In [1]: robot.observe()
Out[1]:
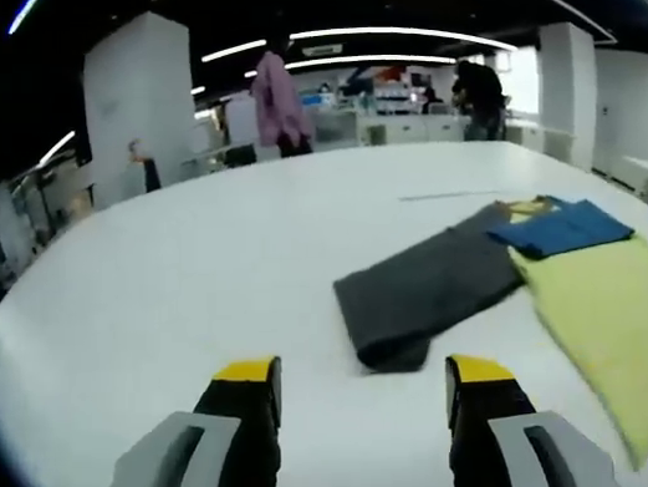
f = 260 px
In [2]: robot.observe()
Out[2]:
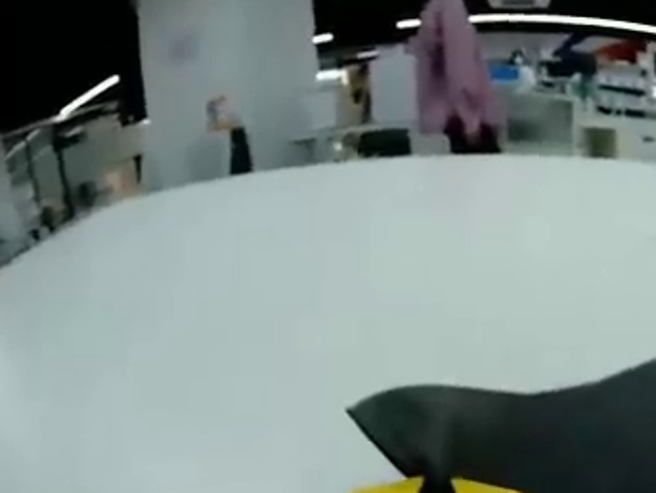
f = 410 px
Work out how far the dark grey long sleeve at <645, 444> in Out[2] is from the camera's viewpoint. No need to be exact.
around 13 cm
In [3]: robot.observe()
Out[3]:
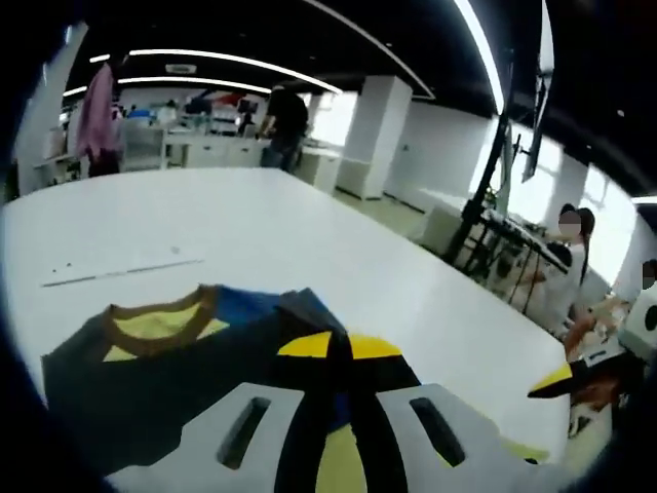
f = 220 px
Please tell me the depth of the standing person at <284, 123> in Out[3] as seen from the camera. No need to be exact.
around 184 cm
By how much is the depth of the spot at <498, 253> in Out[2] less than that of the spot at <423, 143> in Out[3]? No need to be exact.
361 cm
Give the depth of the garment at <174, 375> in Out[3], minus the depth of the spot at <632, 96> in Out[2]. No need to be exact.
-396 cm
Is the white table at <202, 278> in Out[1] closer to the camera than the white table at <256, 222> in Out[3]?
yep
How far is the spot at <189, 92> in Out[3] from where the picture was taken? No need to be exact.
around 346 cm
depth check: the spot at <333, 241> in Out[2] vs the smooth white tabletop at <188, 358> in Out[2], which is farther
the spot at <333, 241> in Out[2]
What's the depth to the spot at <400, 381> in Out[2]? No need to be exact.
around 23 cm
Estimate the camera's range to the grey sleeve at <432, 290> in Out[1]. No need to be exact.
around 24 cm
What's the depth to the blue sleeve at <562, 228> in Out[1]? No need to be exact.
around 28 cm
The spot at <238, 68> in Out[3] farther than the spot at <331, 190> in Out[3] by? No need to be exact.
around 65 cm
